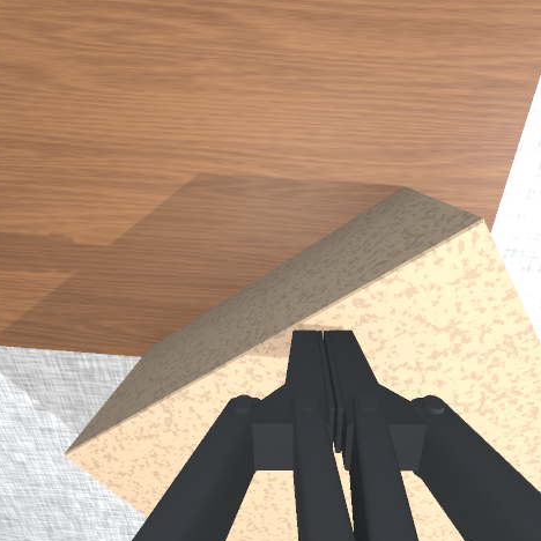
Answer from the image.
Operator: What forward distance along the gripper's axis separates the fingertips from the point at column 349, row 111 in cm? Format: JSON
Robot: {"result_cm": 8.3}
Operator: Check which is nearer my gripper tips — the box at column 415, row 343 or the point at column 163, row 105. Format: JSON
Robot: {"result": "box"}
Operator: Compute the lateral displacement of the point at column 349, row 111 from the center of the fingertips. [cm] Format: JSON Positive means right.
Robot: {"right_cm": 1.8}
